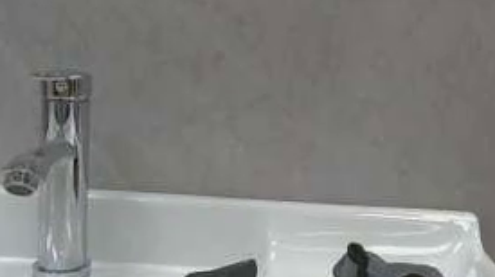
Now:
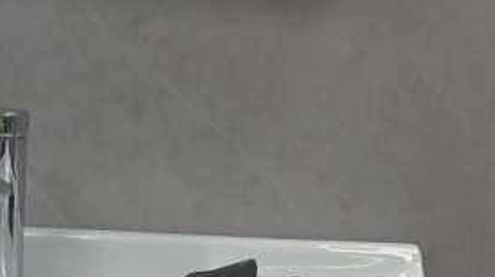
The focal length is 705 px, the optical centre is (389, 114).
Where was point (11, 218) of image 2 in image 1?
[76, 180]
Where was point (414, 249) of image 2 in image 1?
[472, 217]
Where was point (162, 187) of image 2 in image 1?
[220, 151]
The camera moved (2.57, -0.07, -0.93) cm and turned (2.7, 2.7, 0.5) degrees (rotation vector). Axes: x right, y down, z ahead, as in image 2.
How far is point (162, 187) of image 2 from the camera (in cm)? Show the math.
In image 1: (220, 151)
Lens distortion: small
With the camera's turn undone = (220, 151) rotated by (-2.7, -2.7, -0.5) degrees = (184, 187)
Disparity in x = 184 - 162 = 22 px
Pixels from centre = 184 - 389 = -205 px
Depth = (focal length · move right - pixels from centre · move ahead) / disparity = (705 · 2.57 - (-205) · (-0.93)) / 22 = (1811.85 - 190.65) / 22 = 1621.2 / 22 = 73.7 cm
